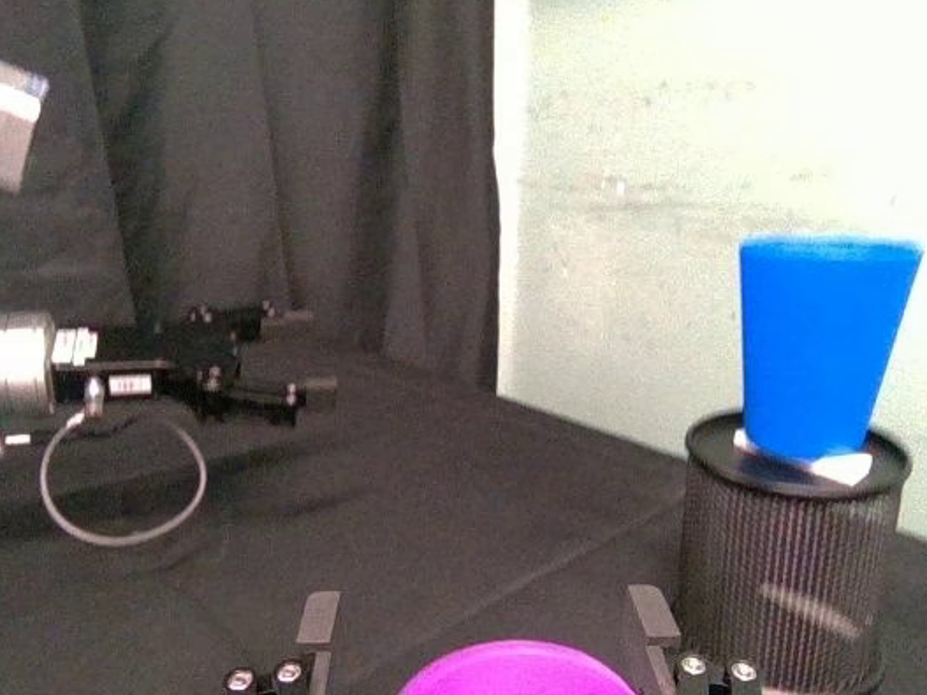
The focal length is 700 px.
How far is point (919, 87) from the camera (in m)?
0.60
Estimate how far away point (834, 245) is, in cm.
28.3
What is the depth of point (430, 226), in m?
0.96
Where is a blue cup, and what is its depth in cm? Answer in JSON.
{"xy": [825, 298], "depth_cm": 24.5}
